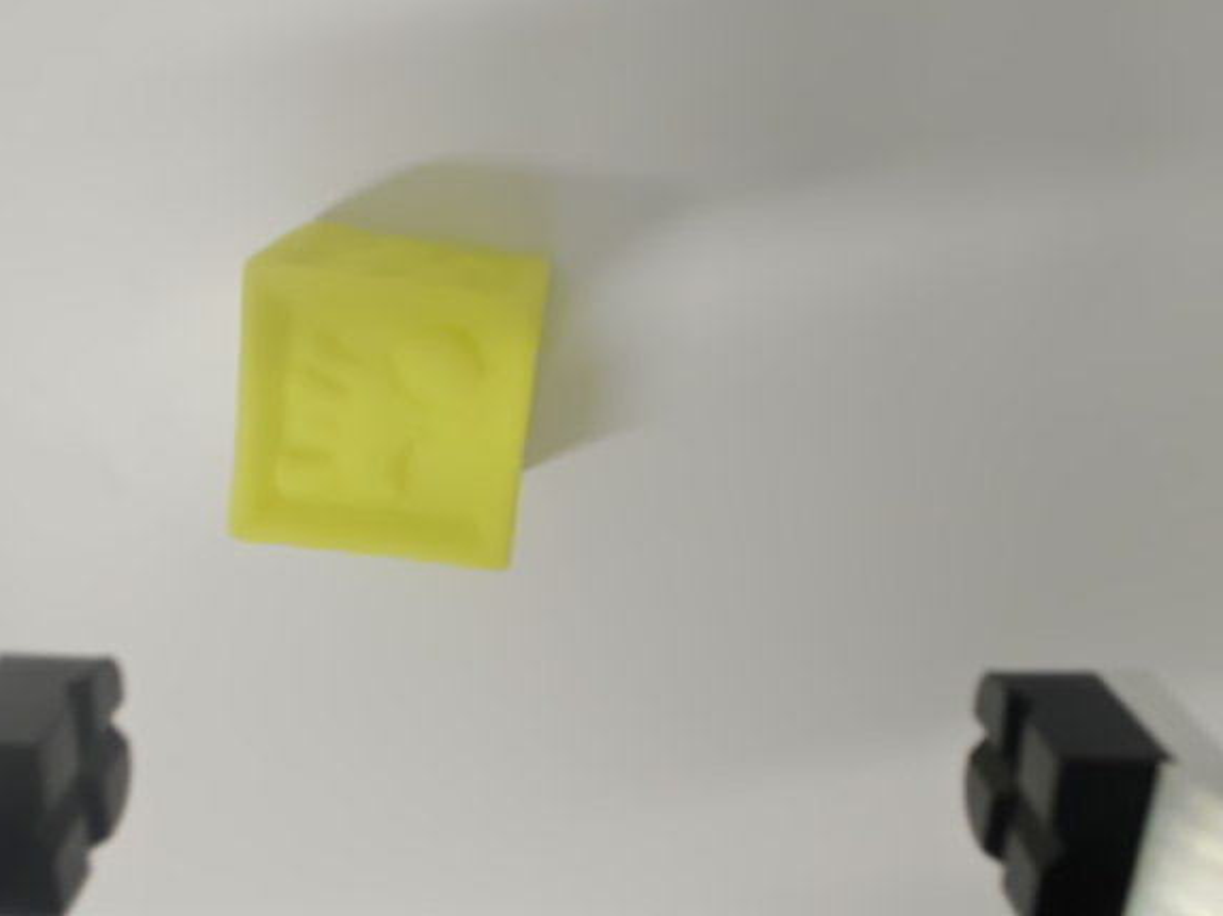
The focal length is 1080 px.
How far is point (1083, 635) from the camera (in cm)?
27.2
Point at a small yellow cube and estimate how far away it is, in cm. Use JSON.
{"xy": [386, 346], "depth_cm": 20.4}
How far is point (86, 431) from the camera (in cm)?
26.0
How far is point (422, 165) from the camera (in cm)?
24.1
